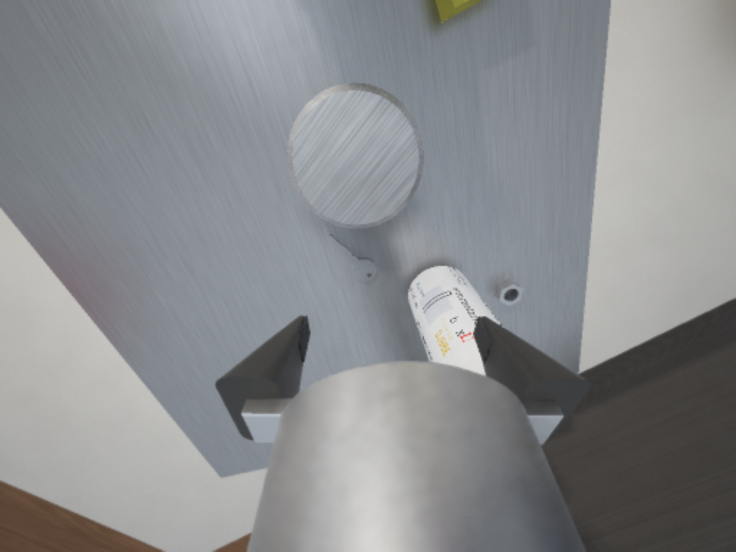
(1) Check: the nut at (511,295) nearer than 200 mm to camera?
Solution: No
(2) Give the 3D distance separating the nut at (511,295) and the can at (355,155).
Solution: 186 mm
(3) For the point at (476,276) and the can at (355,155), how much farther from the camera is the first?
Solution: 82 mm
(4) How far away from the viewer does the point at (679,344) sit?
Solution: 576 mm
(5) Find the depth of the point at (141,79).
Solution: 189 mm
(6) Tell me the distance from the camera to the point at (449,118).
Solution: 208 mm
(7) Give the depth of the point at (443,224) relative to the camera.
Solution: 242 mm
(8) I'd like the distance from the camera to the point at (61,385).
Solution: 295 mm
